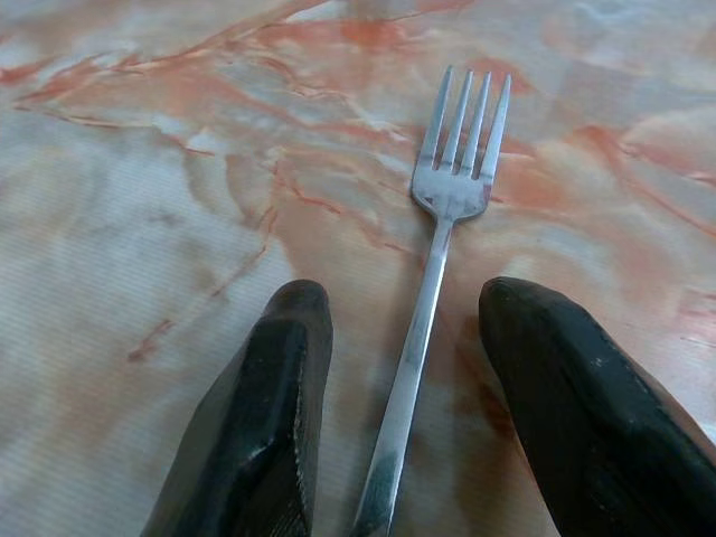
[INFO] 3D dist the point at (642, 199) to the point at (76, 465): 6.2 inches.
[INFO] the point at (143, 169)–the point at (125, 188) distance: 0.3 inches.
[INFO] the point at (359, 134) to the point at (445, 474) straight line: 4.1 inches.
[INFO] closer: the point at (143, 169) or the point at (445, 474): The point at (445, 474).
[INFO] camera-to-point at (125, 188) distance: 5.2 inches.
[INFO] farther of the point at (642, 199) and the point at (76, 465): The point at (642, 199).
[INFO] range to the point at (359, 134): 5.8 inches.
